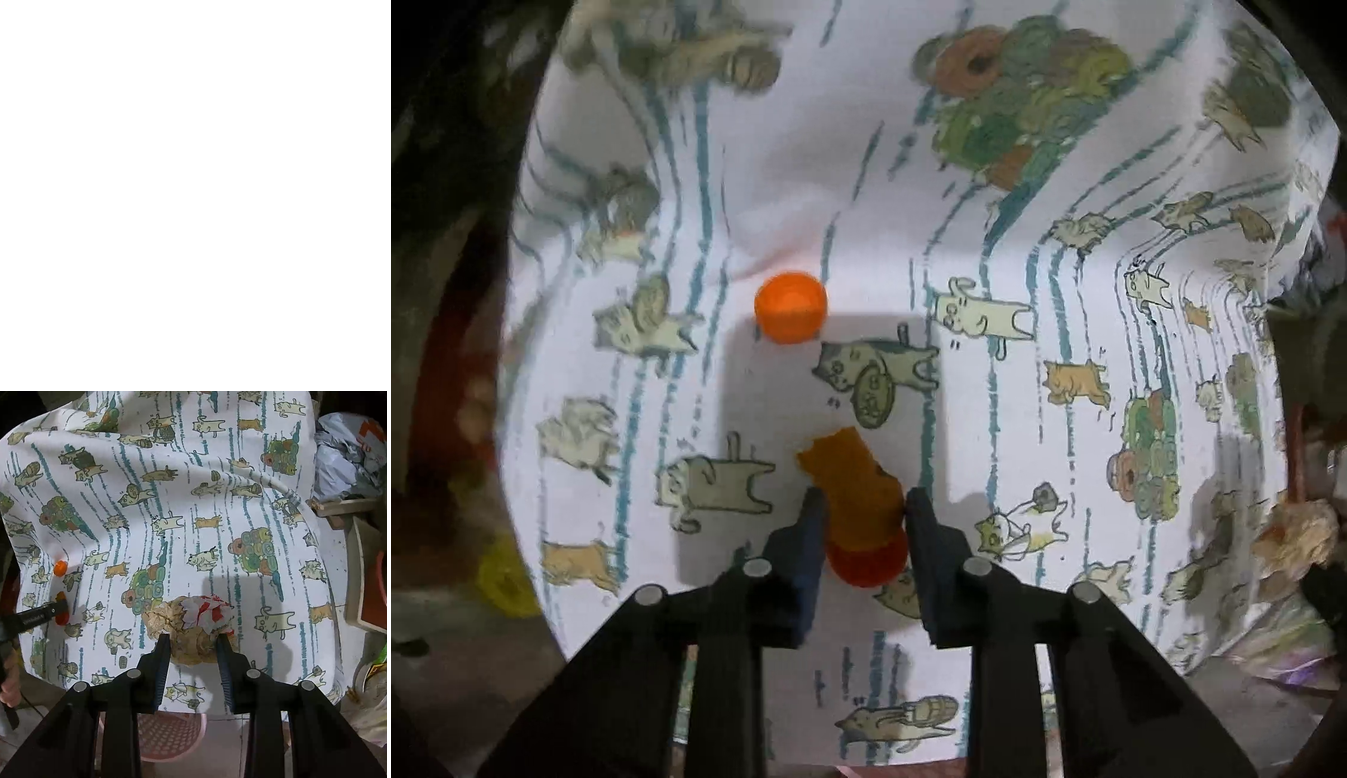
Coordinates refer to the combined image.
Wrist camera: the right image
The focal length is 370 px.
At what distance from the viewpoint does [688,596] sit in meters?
0.072

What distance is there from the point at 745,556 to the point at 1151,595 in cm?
20.8

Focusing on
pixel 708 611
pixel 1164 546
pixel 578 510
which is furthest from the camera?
pixel 1164 546

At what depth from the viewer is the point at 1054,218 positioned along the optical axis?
5.43 inches

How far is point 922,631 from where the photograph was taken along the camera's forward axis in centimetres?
12.7

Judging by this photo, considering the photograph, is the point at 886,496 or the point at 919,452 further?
the point at 919,452

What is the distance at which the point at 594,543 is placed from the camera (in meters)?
0.118

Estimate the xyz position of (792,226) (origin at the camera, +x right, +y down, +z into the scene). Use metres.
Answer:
(-0.030, -0.071, 0.134)

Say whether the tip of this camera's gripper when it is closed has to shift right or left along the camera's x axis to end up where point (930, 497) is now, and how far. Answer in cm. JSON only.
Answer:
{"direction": "right", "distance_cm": 2.6}

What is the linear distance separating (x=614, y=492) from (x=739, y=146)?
0.145 m

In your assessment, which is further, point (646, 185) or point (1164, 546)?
point (1164, 546)

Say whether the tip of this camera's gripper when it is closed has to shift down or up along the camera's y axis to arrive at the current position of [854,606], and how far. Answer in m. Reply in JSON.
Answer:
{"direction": "down", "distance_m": 0.045}

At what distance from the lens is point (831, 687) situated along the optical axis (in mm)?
117

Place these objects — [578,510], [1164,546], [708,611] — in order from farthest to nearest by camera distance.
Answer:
[1164,546]
[578,510]
[708,611]

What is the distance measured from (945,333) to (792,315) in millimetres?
66

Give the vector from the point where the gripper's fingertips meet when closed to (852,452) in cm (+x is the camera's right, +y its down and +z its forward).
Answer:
(-0.5, -1.7, 0.0)

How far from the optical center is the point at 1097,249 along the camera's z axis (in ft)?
0.530

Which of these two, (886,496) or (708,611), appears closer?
(708,611)

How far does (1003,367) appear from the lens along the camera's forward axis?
6.20 inches

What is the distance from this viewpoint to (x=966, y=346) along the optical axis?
0.158 m

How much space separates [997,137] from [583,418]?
0.190 m

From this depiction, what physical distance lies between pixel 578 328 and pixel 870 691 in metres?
0.199

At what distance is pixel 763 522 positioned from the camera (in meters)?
0.133

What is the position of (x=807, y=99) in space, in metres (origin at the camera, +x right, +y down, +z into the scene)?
(-0.017, -0.090, 0.080)

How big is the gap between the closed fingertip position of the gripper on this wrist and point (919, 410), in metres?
0.043

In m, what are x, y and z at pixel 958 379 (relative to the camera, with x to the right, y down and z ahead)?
(0.040, -0.010, 0.154)

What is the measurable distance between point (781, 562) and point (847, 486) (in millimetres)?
45
